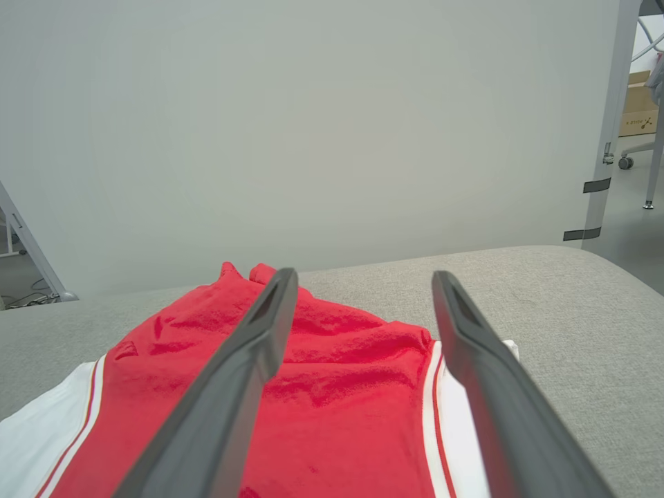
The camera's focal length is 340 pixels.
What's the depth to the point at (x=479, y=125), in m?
0.54 m
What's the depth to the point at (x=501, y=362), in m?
0.07 m
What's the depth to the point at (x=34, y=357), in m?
0.40 m
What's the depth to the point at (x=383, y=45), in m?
0.51 m
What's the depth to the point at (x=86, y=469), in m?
0.25 m
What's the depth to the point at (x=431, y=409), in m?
0.24 m
